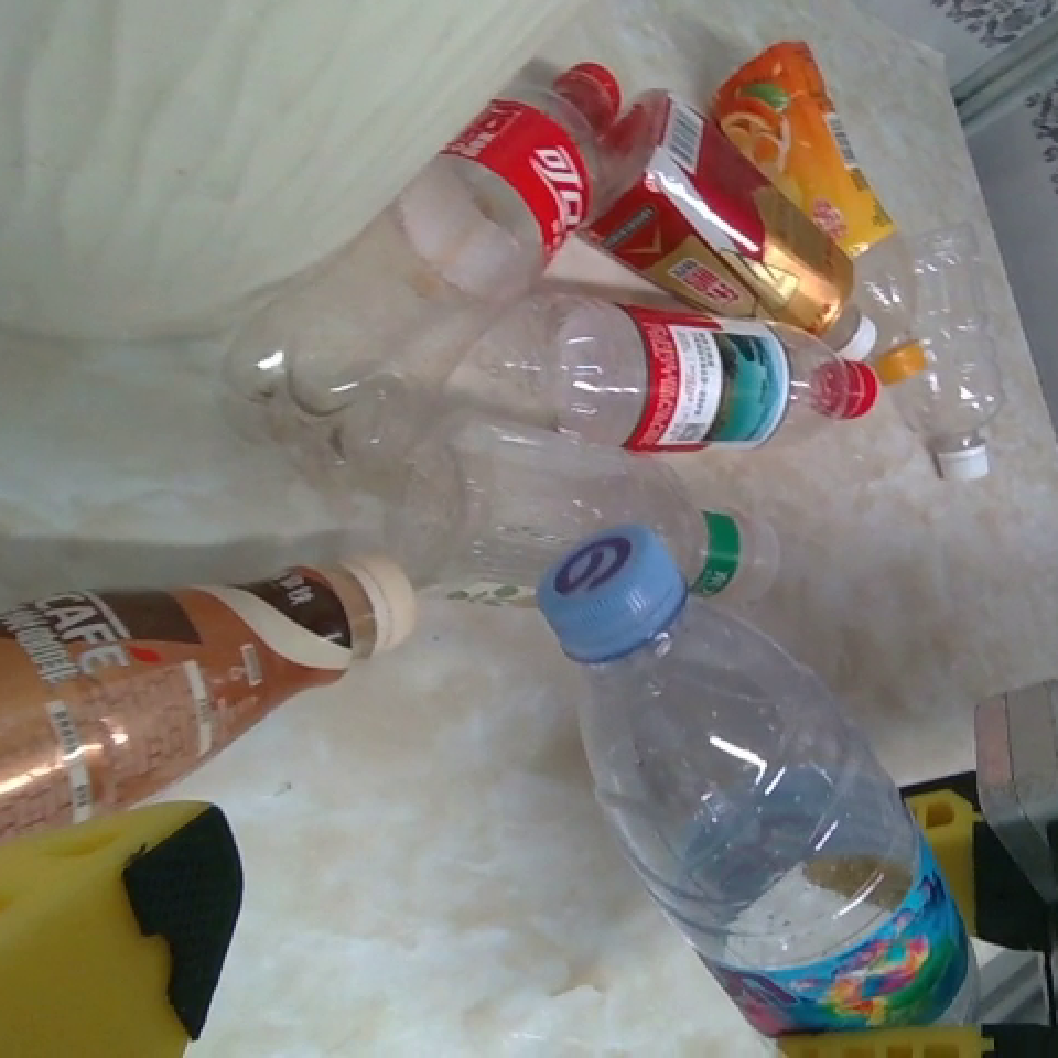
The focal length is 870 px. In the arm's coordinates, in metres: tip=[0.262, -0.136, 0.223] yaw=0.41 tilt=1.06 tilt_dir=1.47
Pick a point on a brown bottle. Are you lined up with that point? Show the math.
Brown bottle: at (102, 695)
Going straight down, the gripper lands at: (166, 885)
Gap right in the image ≈ -0.035 m
Gap up in the image ≈ 0.038 m
Image right, in the arm's axes = (cos(yaw), sin(yaw)) = (cos(0.41), sin(0.41)) = (0.917, 0.399)
Image up, in the arm's axes = (-sin(yaw), cos(yaw)) = (-0.399, 0.917)
Move = gap right * image right + gap up * image up = -0.035 * (0.917, 0.399) + 0.038 * (-0.399, 0.917) = (-0.047, 0.021) m
Target = tip + move = (0.262, -0.136) + (-0.047, 0.021) = (0.215, -0.115) m
Length of the move = sqrt((-0.047)^2 + 0.021^2) = 0.051 m
Lined up (within 0.02 m)? 0.051 >= 0.02, so no
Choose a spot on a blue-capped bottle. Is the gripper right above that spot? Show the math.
Blue-capped bottle: at (768, 832)
Going straight down, the gripper lands at: (166, 885)
Gap right in the image ≈ 0.096 m
Gap up in the image ≈ 0.012 m
Image right, in the arm's axes = (cos(yaw), sin(yaw)) = (cos(0.41), sin(0.41)) = (0.917, 0.399)
Image up, in the arm's axes = (-sin(yaw), cos(yaw)) = (-0.399, 0.917)
Move = gap right * image right + gap up * image up = 0.096 * (0.917, 0.399) + 0.012 * (-0.399, 0.917) = (0.083, 0.049) m
Target = tip + move = (0.262, -0.136) + (0.083, 0.049) = (0.345, -0.087) m
Length of the move = sqrt(0.083^2 + 0.049^2) = 0.096 m
Lined up (within 0.02 m)? 0.096 >= 0.02, so no
